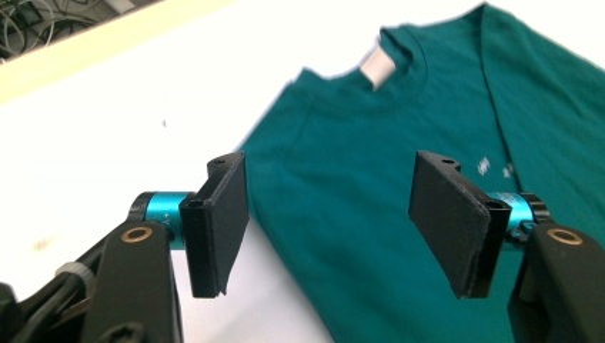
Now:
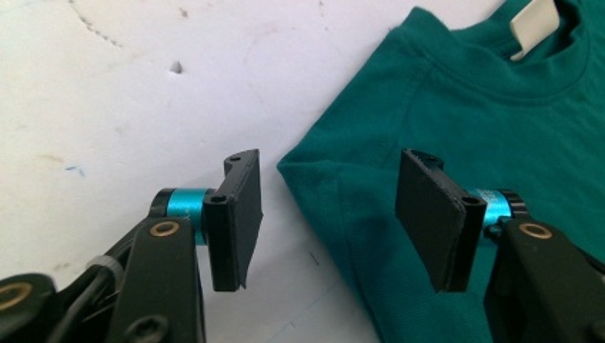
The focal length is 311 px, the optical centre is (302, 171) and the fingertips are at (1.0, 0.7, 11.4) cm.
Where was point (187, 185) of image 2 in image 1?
[170, 188]
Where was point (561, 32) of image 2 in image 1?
[402, 69]
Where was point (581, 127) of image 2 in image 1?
[419, 125]
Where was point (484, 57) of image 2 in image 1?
[348, 92]
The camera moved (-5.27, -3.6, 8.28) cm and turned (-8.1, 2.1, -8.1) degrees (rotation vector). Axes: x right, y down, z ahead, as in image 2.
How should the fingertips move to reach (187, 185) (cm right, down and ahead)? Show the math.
In image 1: (170, 188)
Lens distortion: small
With the camera's turn undone = (170, 188) rotated by (8.1, -2.1, 8.1) degrees = (157, 124)
Shift in y = 124 - 185 = -61 px
Pixels from centre = 124 - 171 = -47 px
Depth = (focal length * move down - pixels from centre * move ahead) / shift = (311 * (-3.6) - (-47) * 8.28) / (-61) = (-1119.6 - (-389.16)) / (-61) = -730.44 / (-61) = 12.0 cm
Right of the camera = (x - centre x) * depth / focal length = (187 - 302) * 12.0 / 311 = -4.4 cm
Down from the camera = (y - centre y) * depth / focal length = (185 - 171) * 12.0 / 311 = 0.5 cm
From the fingertips = (right, down, depth) - fingertips = (-4.4, 0.5, 12.0) - (1.0, 0.7, 11.4) = (-5.4, -0.2, 0.6) cm
If I closed now, would that point be between the fingertips? no
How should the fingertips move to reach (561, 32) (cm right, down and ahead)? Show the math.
In image 1: (402, 69)
Lens distortion: small
With the camera's turn undone = (402, 69) rotated by (8.1, -2.1, 8.1) degrees = (412, 35)
Shift in x = 412 - 561 = -149 px
Pixels from centre = 412 - 302 = 110 px
Depth = (focal length * move right - pixels from centre * move ahead) / shift = (311 * (-5.27) - 110 * 8.28) / (-149) = (-1638.97 - 910.8) / (-149) = -2549.77 / (-149) = 17.1 cm
Right of the camera: about 14.4 cm
Down from the camera: about -7.7 cm
From the fingertips = (right, down, depth) - fingertips = (14.4, -7.7, 17.1) - (1.0, 0.7, 11.4) = (13.4, -8.4, 5.7) cm
If I closed now, would that point be between the fingertips? no
